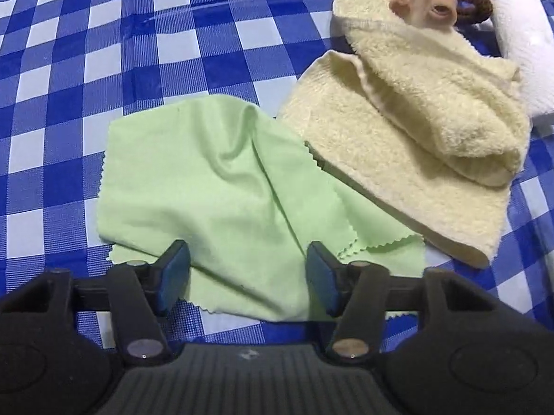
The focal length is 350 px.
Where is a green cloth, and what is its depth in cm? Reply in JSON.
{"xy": [221, 165], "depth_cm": 18.1}
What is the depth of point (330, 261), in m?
0.12
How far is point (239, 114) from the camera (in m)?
0.19
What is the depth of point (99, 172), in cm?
18.7
